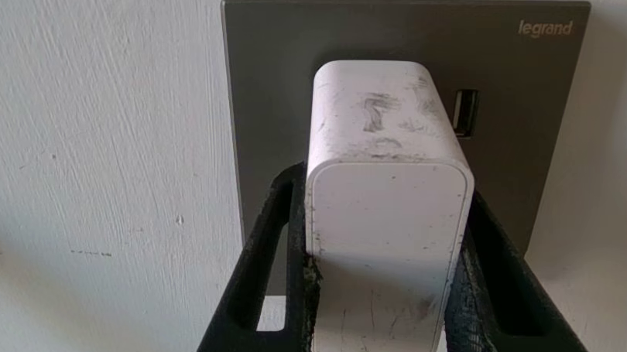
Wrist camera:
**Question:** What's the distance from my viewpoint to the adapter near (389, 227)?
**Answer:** 9.6cm

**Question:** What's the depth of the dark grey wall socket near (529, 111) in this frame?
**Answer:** 12.9cm

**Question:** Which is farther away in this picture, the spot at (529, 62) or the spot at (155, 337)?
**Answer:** the spot at (155, 337)

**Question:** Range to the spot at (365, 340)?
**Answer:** 11.2cm

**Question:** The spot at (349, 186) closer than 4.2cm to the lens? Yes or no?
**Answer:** no

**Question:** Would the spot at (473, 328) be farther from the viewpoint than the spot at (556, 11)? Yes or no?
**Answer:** no

